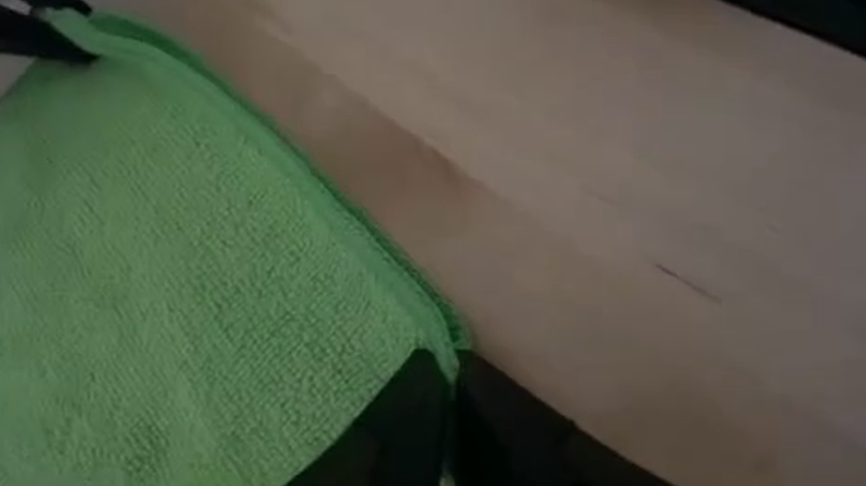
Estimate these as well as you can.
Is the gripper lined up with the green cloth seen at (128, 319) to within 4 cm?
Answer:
nope
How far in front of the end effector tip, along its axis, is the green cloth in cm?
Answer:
5.6 cm
